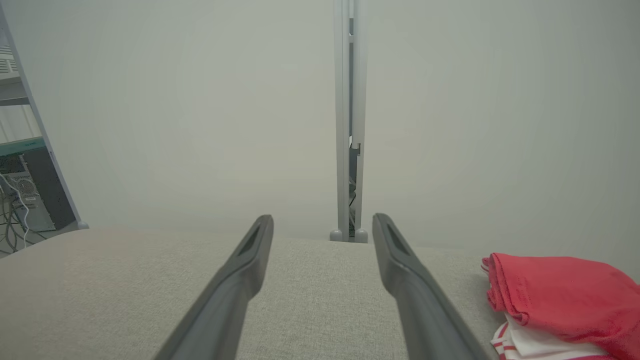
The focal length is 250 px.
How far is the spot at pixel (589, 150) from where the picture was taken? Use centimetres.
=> 55.3 cm
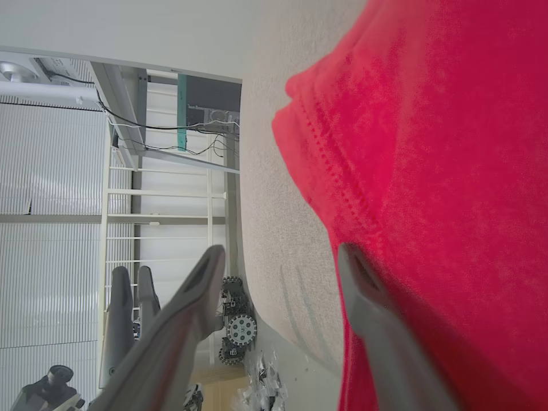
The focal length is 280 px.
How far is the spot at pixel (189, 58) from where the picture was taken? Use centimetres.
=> 82.1 cm
